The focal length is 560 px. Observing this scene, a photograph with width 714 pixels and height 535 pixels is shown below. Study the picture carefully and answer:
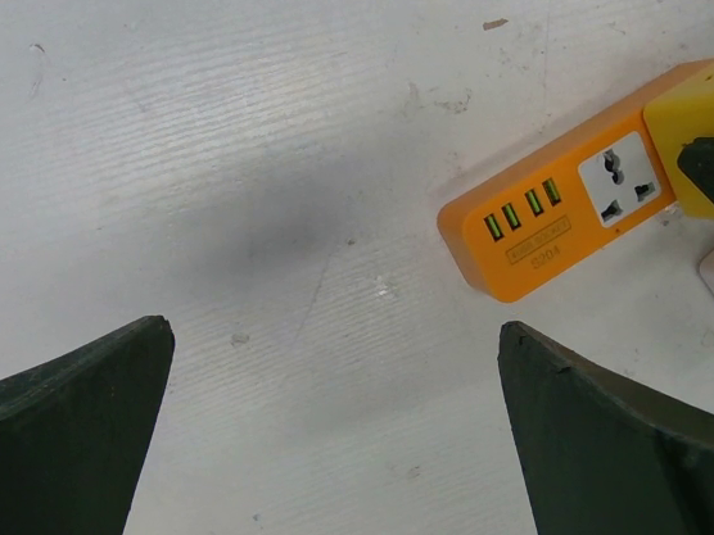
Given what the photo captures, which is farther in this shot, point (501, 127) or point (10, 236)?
point (501, 127)

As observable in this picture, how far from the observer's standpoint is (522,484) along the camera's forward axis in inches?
12.34

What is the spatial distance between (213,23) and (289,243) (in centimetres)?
10.3

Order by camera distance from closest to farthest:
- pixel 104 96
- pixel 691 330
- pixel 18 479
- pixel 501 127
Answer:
pixel 18 479, pixel 104 96, pixel 501 127, pixel 691 330

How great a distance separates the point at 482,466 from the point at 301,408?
108mm

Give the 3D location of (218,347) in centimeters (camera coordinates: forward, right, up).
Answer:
(26.9, -6.7, -3.8)

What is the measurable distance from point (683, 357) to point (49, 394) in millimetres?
328

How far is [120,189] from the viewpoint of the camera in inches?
9.73

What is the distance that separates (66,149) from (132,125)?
31 millimetres

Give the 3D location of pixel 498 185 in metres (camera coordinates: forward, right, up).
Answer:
(0.257, 0.066, 0.038)

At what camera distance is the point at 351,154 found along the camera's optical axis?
262 millimetres

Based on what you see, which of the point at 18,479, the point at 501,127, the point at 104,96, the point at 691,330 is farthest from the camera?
the point at 691,330

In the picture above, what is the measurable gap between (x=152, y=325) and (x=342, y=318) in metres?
0.147

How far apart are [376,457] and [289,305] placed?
0.096 m

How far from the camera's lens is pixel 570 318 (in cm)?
29.9

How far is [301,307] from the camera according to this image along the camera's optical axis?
0.272m

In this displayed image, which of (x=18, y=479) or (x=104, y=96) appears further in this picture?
(x=104, y=96)

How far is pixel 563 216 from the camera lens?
253 millimetres

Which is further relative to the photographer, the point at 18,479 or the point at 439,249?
the point at 439,249

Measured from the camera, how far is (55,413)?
0.300 ft

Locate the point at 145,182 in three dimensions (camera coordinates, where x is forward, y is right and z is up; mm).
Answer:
(249, -95, 38)

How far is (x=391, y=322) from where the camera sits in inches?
11.08

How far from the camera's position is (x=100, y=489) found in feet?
0.355
